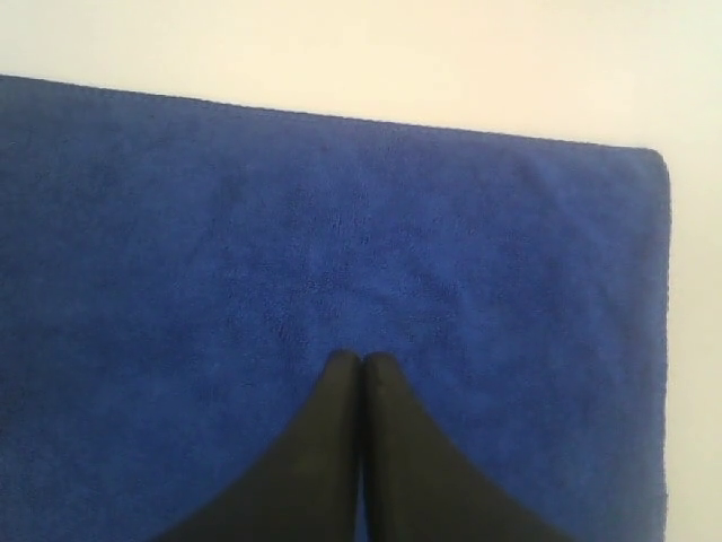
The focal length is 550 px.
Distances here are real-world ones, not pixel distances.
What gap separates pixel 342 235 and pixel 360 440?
11.8cm

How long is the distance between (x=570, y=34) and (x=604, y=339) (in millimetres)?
135

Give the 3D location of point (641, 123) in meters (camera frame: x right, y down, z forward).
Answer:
(0.119, -0.052, 0.236)

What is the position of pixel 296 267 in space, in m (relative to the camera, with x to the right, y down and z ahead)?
(-0.023, 0.007, 0.206)

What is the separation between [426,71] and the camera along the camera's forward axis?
9.40 inches

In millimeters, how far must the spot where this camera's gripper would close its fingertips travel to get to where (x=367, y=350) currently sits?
79

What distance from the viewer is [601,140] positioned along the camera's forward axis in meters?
0.234

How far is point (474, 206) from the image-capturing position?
21.7 cm

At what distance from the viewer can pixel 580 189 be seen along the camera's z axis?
0.221 metres

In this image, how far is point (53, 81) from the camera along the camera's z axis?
0.224 metres

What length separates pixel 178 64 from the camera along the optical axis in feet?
0.767

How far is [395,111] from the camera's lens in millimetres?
232

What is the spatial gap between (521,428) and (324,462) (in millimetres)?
138

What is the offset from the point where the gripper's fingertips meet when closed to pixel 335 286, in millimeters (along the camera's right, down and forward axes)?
(-8, -18, 85)

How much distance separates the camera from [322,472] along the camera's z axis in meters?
0.073

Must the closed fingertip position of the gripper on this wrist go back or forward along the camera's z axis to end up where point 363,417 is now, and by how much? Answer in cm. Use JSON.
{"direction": "back", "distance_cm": 2.2}

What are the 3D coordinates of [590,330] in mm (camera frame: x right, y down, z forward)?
(85, 30, 205)

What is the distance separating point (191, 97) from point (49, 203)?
0.068 metres

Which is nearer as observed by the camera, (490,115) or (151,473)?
(151,473)

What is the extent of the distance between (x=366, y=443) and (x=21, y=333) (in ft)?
0.500

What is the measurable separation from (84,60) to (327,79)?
0.331 ft

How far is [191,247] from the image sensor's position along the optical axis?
0.206 meters

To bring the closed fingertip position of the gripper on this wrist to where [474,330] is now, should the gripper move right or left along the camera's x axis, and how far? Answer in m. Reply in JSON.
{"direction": "right", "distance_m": 0.043}
